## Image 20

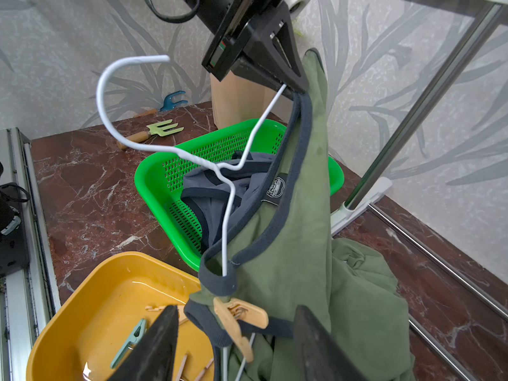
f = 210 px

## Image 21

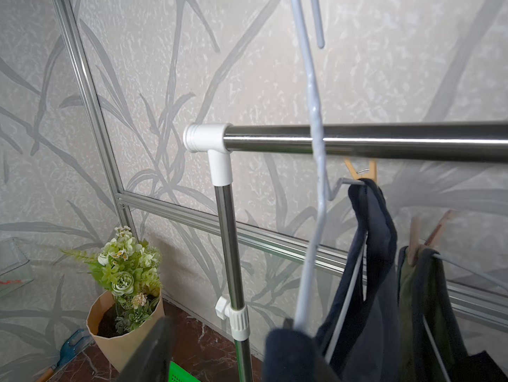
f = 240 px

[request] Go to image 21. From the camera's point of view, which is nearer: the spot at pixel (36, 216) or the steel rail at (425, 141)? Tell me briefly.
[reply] That's the steel rail at (425, 141).
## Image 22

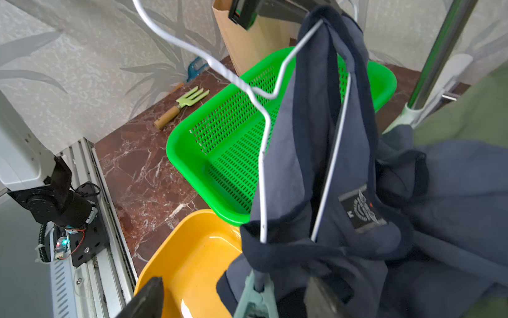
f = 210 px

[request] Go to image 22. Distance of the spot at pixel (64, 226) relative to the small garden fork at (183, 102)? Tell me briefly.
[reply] approx 15.8 inches
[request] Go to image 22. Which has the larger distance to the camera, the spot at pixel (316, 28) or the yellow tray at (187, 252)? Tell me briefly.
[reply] That would be the yellow tray at (187, 252).
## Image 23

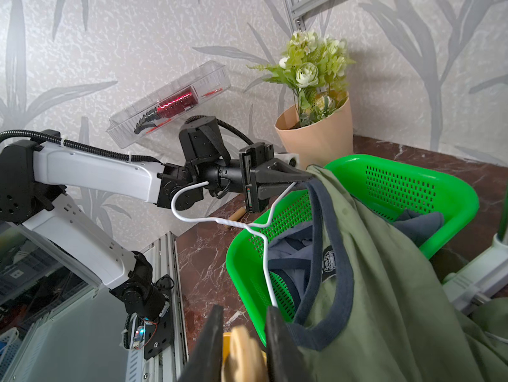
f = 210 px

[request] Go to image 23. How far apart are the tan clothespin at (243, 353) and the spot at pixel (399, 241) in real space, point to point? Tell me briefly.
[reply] Approximately 10.3 inches.
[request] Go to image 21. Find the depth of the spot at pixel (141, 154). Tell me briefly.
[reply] Estimated at 26.0 inches.
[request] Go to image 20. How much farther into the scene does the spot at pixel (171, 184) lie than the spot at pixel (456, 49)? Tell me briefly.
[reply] The spot at pixel (171, 184) is 6.4 inches farther back.
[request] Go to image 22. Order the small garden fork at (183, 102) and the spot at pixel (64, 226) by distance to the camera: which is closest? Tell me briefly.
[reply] That's the spot at pixel (64, 226).
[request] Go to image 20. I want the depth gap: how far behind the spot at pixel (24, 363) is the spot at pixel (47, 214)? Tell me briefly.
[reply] Roughly 5.2 inches farther from the camera.
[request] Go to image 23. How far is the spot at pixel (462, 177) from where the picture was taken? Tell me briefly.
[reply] 18.0 inches or so.
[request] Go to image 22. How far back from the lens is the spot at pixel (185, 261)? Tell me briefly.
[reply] Somewhere near 12.9 inches.
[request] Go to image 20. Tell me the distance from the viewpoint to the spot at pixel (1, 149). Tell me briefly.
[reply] Its depth is about 17.7 inches.
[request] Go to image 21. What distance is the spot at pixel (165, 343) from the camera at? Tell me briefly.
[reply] It's 3.0 inches away.
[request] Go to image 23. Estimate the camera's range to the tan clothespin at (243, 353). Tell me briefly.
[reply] Roughly 2.9 inches.
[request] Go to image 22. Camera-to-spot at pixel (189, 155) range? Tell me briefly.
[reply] Close to 16.3 inches.
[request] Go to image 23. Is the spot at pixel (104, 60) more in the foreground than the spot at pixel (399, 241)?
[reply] No.
